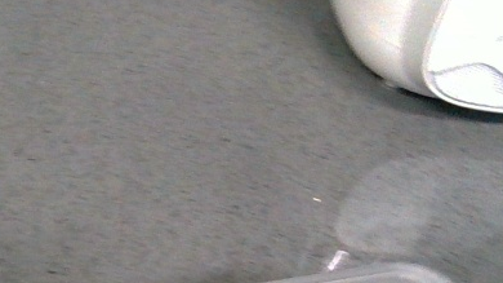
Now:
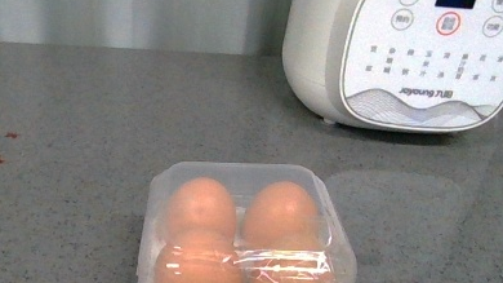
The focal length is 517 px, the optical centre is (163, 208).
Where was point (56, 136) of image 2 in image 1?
[26, 131]
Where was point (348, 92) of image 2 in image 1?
[435, 66]
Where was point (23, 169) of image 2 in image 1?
out of view
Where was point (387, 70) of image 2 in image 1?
[495, 40]
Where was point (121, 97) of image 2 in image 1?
[110, 44]
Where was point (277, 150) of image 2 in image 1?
[330, 145]
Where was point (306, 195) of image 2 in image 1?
out of view
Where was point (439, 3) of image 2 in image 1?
out of view
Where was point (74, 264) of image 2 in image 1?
out of view
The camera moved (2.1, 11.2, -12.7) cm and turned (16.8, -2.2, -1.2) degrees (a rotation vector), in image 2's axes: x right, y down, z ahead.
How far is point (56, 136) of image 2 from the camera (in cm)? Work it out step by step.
Same point in image 1: (26, 131)
Lens distortion: small
With the camera's turn undone = (26, 131) rotated by (-16.8, 2.2, 1.2) degrees = (47, 281)
Shift in y = 281 - 136 = 145 px
Pixels from centre = 281 - 208 = 73 px
Depth = (focal length * move down - pixels from centre * move ahead) / shift = (517 * 11.2 - 73 * (-12.7)) / 145 = (5790.4 - (-927.1)) / 145 = 6717.5 / 145 = 46.3 cm
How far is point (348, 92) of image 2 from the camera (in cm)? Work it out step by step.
Same point in image 1: (435, 66)
Lens distortion: small
With the camera's turn undone = (435, 66) rotated by (-16.8, 2.2, 1.2) degrees = (452, 226)
Shift in y = 226 - 92 = 134 px
Pixels from centre = 226 - 208 = 18 px
Depth = (focal length * move down - pixels from centre * move ahead) / shift = (517 * 11.2 - 18 * (-12.7)) / 134 = (5790.4 - (-228.6)) / 134 = 6019 / 134 = 44.9 cm
